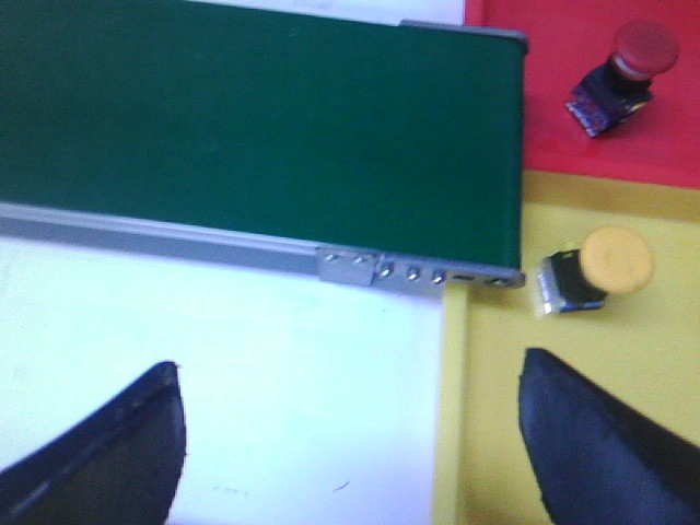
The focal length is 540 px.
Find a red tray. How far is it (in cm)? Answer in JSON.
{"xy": [654, 148], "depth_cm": 38.2}
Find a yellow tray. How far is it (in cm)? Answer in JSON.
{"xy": [638, 345], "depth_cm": 34.3}
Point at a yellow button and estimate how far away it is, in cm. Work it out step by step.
Position in the image: (616, 254)
Endpoints: (581, 260), (653, 260)
Size in pixels = 653 - 581 = 72 px
Real size ≈ 3.7 cm
Distance = focal length * real size / size in pixels = 540 * 3.7 / 72 = 27.8 cm
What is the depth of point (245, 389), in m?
0.33
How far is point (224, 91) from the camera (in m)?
0.31
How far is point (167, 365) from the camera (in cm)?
11.1
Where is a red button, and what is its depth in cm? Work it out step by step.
Position in the image: (645, 44)
Endpoints: (615, 48), (678, 48)
Size in pixels = 678 - 615 = 63 px
Real size ≈ 3.7 cm
Distance = focal length * real size / size in pixels = 540 * 3.7 / 63 = 31.7 cm
